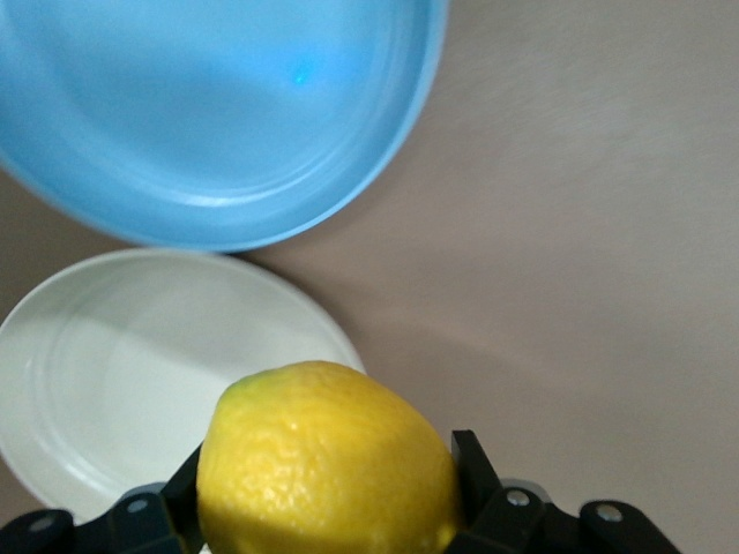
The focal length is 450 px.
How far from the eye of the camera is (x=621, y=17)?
18.3cm

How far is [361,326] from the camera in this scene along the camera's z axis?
238 millimetres

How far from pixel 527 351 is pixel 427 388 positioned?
5.8cm

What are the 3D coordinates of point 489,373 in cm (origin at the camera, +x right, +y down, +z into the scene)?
(6.5, 5.3, 24.9)

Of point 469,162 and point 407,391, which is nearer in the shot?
point 469,162

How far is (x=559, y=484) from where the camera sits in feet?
0.92

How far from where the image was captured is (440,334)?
0.24 meters

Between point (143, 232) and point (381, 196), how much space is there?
0.11m

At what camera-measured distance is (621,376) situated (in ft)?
0.82

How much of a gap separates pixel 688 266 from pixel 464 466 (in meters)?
0.18

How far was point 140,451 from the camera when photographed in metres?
0.28

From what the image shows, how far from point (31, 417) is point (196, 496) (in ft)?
0.65

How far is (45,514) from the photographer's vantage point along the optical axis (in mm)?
101

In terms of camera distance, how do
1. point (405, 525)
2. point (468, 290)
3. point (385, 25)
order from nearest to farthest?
point (405, 525) → point (385, 25) → point (468, 290)

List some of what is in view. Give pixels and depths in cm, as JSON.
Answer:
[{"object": "lemon", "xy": [330, 463], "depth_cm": 11.7}, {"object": "pale plate", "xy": [151, 359], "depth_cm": 25.2}]

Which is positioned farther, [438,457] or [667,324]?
[667,324]

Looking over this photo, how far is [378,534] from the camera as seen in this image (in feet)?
0.37

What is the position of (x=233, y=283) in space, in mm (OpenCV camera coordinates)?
(-72, 2, 231)
